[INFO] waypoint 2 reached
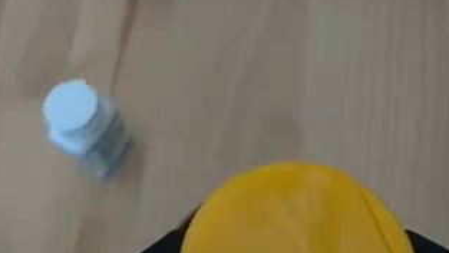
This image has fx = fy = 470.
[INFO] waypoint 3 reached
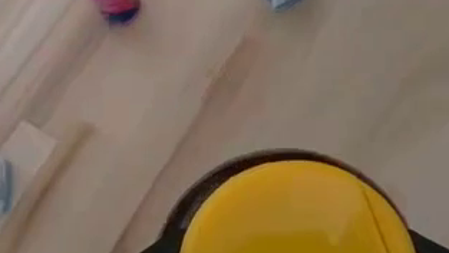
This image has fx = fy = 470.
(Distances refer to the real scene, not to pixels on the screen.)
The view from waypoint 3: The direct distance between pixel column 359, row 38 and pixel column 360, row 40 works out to 0.2 cm.
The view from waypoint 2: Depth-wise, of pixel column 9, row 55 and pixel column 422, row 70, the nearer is pixel column 422, row 70.
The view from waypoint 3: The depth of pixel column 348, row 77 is 24.2 cm.
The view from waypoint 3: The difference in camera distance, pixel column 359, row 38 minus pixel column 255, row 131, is -14.6 cm.
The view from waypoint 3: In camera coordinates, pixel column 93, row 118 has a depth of 41.5 cm.
